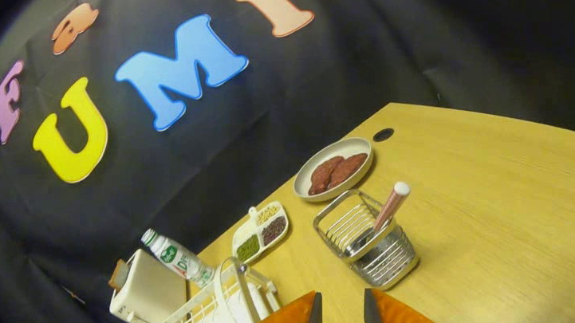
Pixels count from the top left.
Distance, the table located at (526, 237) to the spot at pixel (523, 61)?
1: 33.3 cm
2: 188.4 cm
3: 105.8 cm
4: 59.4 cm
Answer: 4
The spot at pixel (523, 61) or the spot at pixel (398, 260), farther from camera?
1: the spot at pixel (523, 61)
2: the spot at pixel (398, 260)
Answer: 1
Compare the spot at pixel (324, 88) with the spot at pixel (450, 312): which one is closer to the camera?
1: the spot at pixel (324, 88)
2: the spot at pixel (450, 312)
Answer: 2
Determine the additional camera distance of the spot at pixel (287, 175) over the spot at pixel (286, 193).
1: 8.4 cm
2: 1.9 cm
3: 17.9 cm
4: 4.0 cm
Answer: 3
